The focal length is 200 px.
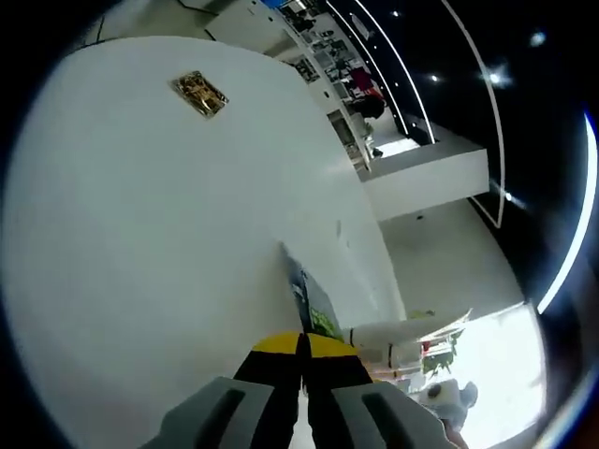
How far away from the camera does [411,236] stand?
2.92 m

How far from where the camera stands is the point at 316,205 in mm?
320

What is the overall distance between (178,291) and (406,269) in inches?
116.78

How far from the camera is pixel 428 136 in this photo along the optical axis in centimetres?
376.0

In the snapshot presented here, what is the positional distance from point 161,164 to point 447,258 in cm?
311.9

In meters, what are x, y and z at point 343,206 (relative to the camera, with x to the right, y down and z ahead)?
(0.088, -0.093, 0.462)

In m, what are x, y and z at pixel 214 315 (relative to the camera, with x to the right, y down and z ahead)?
(-0.061, 0.048, 0.118)

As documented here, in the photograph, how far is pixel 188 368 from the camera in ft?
0.28

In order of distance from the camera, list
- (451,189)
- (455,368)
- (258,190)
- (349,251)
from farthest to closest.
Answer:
1. (451,189)
2. (455,368)
3. (349,251)
4. (258,190)

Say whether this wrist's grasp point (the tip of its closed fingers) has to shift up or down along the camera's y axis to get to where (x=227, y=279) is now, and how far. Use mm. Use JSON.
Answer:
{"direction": "up", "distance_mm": 25}

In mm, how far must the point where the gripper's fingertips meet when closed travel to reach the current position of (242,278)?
59

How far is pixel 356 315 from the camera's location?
355 millimetres

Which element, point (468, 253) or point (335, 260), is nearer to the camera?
point (335, 260)

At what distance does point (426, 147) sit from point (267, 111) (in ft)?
9.86

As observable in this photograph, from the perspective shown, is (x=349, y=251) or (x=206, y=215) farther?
(x=349, y=251)

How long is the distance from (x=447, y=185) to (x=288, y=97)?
264.9cm

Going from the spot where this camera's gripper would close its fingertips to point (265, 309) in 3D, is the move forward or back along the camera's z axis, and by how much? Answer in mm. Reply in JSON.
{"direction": "forward", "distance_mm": 37}

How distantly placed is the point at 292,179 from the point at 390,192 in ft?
8.23

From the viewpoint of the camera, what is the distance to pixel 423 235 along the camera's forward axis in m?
2.80

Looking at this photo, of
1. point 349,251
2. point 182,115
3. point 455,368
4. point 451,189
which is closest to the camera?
point 182,115

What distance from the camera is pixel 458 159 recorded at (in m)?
1.82

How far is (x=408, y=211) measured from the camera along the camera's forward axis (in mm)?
2524

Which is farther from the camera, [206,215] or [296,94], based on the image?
[296,94]

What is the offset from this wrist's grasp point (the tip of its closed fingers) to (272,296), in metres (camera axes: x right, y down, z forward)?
(-0.028, -0.004, 0.050)

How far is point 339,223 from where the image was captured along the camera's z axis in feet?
1.31

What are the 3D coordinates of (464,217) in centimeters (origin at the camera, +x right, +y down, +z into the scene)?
(269.2, -47.1, 254.5)

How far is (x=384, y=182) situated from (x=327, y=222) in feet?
7.77
